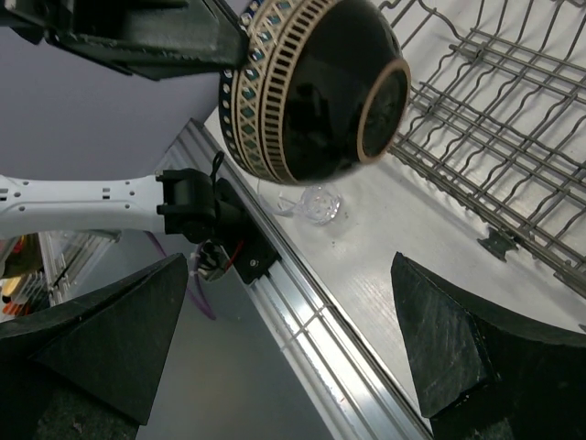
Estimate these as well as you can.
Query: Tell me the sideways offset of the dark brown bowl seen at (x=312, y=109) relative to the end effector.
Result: Roughly 1.0 cm to the right for the dark brown bowl seen at (x=312, y=109).
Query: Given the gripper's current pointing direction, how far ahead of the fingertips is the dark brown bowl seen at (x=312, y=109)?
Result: 5.6 cm along the approach axis.
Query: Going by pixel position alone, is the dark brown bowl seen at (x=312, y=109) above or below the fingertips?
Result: The dark brown bowl seen at (x=312, y=109) appears above the fingertips in the camera image.
